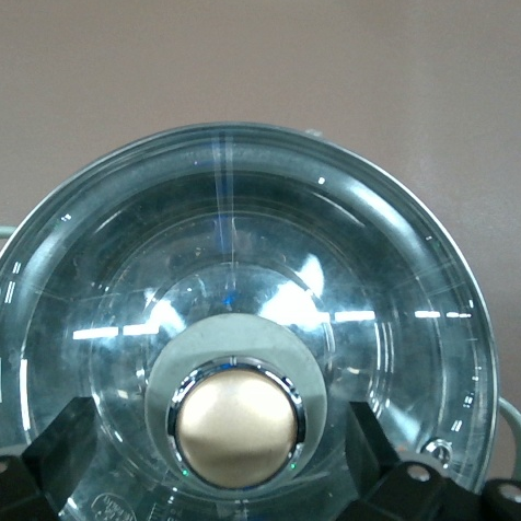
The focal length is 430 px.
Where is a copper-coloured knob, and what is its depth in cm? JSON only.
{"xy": [235, 426], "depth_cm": 12.6}
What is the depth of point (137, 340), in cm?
16.5
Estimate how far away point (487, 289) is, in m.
0.330
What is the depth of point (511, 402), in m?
0.325
